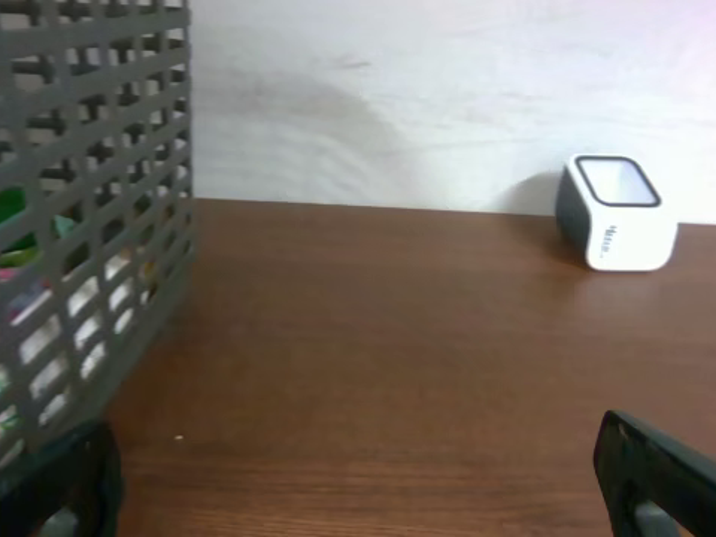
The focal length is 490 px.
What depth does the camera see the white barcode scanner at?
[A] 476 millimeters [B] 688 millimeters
[A]
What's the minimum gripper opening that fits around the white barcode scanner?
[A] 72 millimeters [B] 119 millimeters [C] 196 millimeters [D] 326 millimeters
[B]
